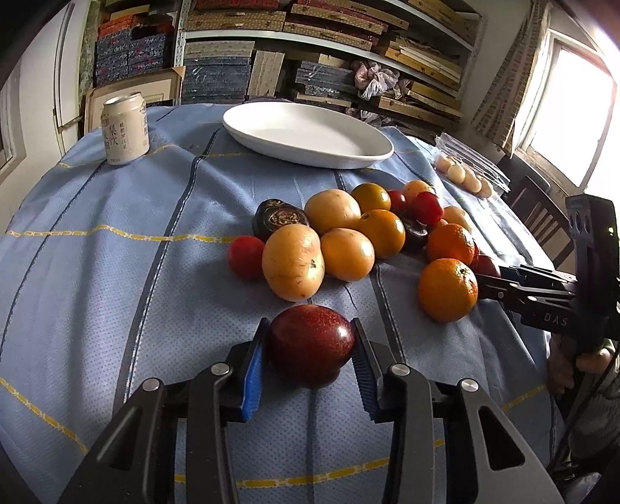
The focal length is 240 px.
[request] Please check if the dark red plum's width goes beyond 3 inches. (yes/no)
[reply] No.
[request] Which one is deeper in the image, the bench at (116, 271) or the dark red plum?
[reply] The bench.
[request] How far would I have to move to get from the bench to the dark red plum at (312, 342) in a straight line? Report lengths in inches.
[reply] 5.8 inches.
